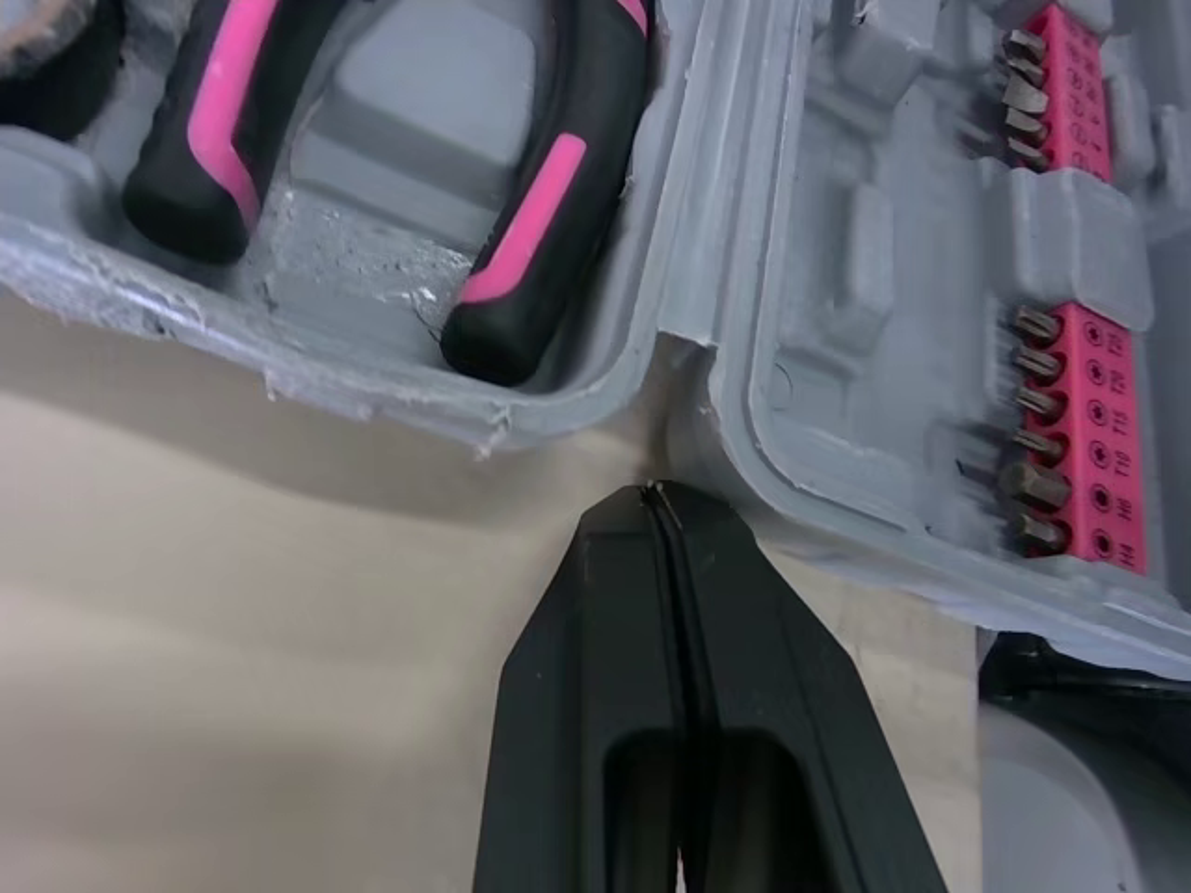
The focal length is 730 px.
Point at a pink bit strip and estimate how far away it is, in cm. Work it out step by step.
Pixel: (1089, 371)
Edge pixels: (1013, 439), (1141, 439)
Size in the image = 1141 − 1013 = 128 px
Real size ≈ 2.2 cm
Depth = focal length × real size / size in the image = 730 × 2.2 / 128 = 12.5 cm
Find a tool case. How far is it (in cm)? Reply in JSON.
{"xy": [745, 279], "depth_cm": 9.6}
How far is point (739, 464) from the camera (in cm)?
8.9
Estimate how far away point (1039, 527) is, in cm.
11.6
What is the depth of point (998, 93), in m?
0.152
